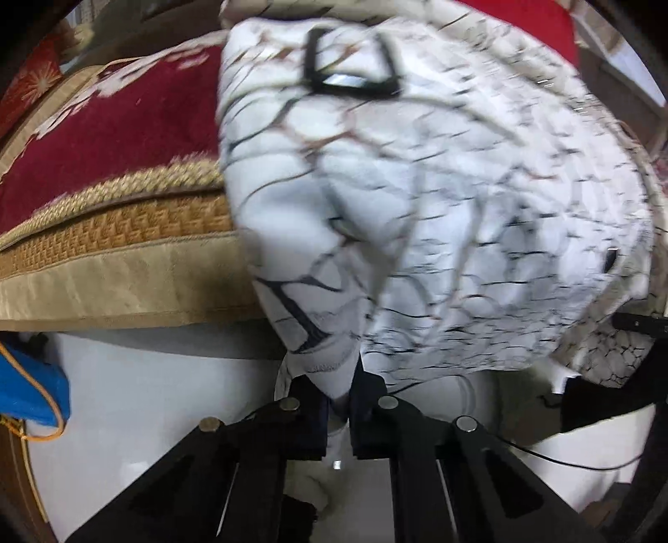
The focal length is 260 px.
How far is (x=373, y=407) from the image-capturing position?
0.255 feet

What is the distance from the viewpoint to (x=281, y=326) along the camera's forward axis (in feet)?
0.218

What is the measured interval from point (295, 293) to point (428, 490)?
0.058 metres

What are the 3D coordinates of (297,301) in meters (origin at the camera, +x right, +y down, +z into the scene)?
(-0.008, 0.003, 0.060)

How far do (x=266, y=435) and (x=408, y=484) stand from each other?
4.2 cm

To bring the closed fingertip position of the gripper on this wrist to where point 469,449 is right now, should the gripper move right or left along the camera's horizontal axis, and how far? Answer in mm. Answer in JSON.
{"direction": "right", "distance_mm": 39}

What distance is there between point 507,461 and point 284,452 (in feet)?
0.210

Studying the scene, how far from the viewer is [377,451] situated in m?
0.066

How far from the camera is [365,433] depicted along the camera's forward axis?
69 mm

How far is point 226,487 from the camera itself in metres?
0.052

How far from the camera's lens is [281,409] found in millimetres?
75

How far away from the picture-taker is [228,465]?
0.058 meters

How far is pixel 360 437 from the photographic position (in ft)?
0.224

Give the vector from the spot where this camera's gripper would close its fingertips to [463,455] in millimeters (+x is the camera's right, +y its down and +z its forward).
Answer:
(37, 13, -77)

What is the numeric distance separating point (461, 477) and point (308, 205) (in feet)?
0.259

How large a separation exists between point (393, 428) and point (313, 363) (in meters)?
0.032

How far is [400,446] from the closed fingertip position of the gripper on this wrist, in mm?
75

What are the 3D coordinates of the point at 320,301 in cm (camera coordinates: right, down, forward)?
(-0.3, 0.3, 6.1)

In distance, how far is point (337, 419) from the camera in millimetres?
89

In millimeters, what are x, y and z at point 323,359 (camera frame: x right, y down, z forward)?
(-3, 21, 73)
